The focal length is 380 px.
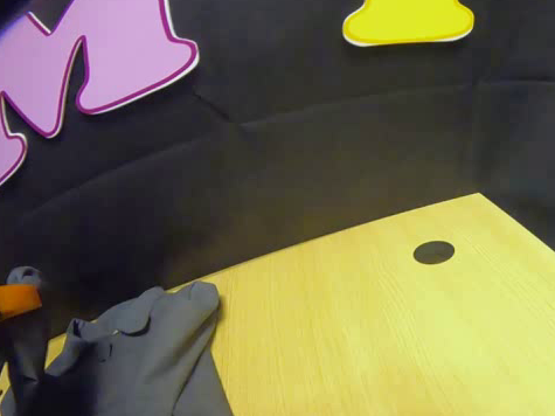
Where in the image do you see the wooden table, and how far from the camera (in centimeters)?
(453,352), 28.3 centimeters

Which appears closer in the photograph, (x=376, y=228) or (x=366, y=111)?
(x=366, y=111)

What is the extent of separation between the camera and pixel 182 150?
457 mm

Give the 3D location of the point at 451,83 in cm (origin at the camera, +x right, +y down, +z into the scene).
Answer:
(20.3, -19.5, 43.5)

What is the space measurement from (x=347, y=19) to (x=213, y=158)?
23.7 cm

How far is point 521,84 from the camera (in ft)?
1.409

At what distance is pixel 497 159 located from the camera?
0.509 meters

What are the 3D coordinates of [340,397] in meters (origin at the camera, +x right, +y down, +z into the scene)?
(0.044, 0.186, 0.289)

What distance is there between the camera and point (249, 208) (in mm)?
530

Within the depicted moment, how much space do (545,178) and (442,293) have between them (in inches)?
12.82

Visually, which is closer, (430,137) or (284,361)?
(284,361)

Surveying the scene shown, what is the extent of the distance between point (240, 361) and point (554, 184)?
1.827 ft

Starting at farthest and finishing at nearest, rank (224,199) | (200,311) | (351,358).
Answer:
(224,199), (200,311), (351,358)

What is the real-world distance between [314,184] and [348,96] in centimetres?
14.4

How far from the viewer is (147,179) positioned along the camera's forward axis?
0.473m

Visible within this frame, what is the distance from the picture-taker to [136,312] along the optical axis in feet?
1.756

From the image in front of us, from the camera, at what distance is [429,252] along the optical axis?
444 mm

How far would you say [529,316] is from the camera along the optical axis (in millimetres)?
281
